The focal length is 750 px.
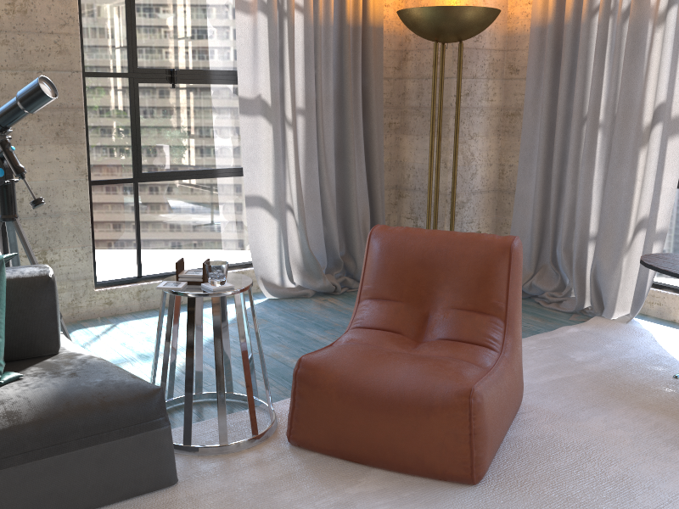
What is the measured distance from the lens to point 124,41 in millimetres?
4388

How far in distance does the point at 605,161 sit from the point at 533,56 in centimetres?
93

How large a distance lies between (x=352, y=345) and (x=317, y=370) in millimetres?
231

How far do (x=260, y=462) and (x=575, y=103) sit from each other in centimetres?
314

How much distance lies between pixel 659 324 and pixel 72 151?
3.60 m

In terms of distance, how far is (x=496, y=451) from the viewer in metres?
2.79

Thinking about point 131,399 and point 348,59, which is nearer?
point 131,399

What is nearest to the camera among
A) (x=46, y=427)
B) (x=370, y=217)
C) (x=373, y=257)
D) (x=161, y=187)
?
(x=46, y=427)

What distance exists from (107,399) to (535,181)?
345 centimetres

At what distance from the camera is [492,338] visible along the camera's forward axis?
3.02m

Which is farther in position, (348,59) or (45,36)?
(348,59)

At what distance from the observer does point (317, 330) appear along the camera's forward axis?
4343 millimetres

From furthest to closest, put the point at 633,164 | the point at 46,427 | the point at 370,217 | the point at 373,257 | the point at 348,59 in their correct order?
the point at 370,217 → the point at 348,59 → the point at 633,164 → the point at 373,257 → the point at 46,427

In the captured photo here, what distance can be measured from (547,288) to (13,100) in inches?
133

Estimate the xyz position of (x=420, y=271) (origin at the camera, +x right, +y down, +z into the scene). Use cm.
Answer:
(34, 7, 320)

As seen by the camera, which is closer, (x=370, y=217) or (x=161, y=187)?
(x=161, y=187)

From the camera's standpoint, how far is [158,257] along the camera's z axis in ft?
15.6

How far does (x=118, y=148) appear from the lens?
448 centimetres

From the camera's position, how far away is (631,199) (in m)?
4.42

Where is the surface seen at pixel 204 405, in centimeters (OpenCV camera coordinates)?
(-59, 66, 327)

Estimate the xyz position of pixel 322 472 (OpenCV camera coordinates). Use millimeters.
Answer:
(-63, 782, 2691)

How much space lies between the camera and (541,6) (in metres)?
4.96

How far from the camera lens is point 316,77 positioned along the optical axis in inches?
194
